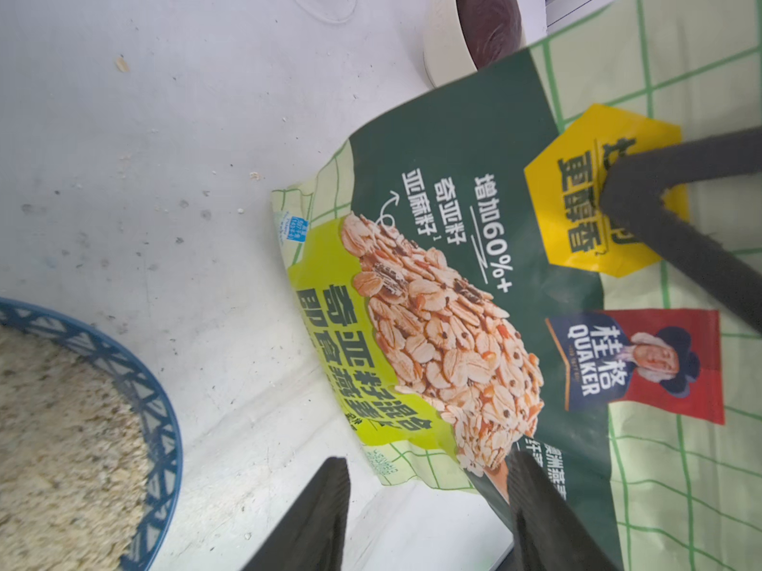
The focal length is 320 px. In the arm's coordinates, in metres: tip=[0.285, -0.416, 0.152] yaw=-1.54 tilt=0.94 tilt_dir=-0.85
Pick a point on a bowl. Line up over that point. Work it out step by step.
Bowl: at (36, 320)
Where the gripper would land: (248, 389)
Offset right in the picture ≈ -0.079 m
Offset up in the picture ≈ 0.040 m
Picture right, in the arm's axes = (cos(yaw), sin(yaw)) = (cos(-1.54), sin(-1.54)) = (0.031, -1.000)
Picture up, in the arm's axes = (-sin(yaw), cos(yaw)) = (1.000, 0.031)
Move = offset right × picture right + offset up × picture up = -0.079 × (0.031, -1.000) + 0.040 × (1.000, 0.031) = (0.038, 0.080) m
New position = tip + move = (0.285, -0.416) + (0.038, 0.080) = (0.323, -0.336) m
Length of the move = √(0.038² + 0.080²) = 0.089 m
Lined up to begin with (within 0.02 m)? 0.089 ≥ 0.02, so no
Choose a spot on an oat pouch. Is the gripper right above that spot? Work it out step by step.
Oat pouch: at (503, 327)
Where the gripper would land: (248, 389)
Offset right in the picture ≈ 0.031 m
Offset up in the picture ≈ 0.037 m
Picture right, in the arm's axes = (cos(yaw), sin(yaw)) = (cos(-1.54), sin(-1.54)) = (0.031, -1.000)
Picture up, in the arm's axes = (-sin(yaw), cos(yaw)) = (1.000, 0.031)
Move = offset right × picture right + offset up × picture up = 0.031 × (0.031, -1.000) + 0.037 × (1.000, 0.031) = (0.038, -0.030) m
New position = tip + move = (0.285, -0.416) + (0.038, -0.030) = (0.323, -0.446) m
Length of the move = √(0.038² + (-0.030)²) = 0.048 m
Lined up (within 0.02 m)? 0.048 ≥ 0.02, so no
